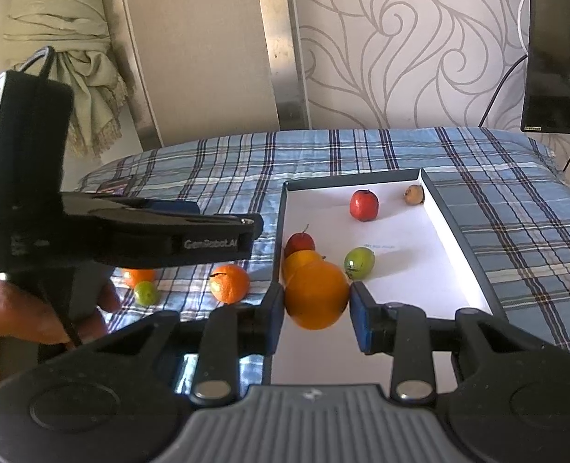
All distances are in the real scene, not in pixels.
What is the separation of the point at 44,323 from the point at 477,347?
162mm

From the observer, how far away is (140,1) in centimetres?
53.3

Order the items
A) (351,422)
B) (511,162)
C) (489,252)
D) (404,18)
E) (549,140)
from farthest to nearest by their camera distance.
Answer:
(549,140)
(404,18)
(511,162)
(489,252)
(351,422)

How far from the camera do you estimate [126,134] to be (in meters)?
0.742

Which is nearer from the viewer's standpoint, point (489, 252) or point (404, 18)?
point (489, 252)

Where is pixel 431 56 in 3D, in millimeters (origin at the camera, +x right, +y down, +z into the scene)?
(286, -345, 573)

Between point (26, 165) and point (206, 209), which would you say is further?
point (206, 209)

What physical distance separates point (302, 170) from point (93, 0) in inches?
21.59

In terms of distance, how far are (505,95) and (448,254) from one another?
511 mm

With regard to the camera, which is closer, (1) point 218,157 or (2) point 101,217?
(2) point 101,217

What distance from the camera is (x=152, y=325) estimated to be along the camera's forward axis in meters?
0.081

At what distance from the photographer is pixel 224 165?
0.554 metres

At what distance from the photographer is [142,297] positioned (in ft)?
1.088

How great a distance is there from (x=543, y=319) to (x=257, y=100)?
604 millimetres

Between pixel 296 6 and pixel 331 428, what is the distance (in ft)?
2.243

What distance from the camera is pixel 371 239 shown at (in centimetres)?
36.2

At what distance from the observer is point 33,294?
0.125 m

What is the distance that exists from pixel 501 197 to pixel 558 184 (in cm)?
11.4

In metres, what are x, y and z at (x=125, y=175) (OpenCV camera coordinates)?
(-0.302, -0.100, 0.596)

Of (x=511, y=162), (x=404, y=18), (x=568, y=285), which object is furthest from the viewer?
(x=404, y=18)

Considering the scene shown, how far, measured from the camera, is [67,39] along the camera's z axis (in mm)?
484

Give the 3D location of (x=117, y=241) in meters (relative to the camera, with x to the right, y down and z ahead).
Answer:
(-0.068, 0.005, 0.129)

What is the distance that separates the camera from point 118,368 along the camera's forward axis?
0.061 m
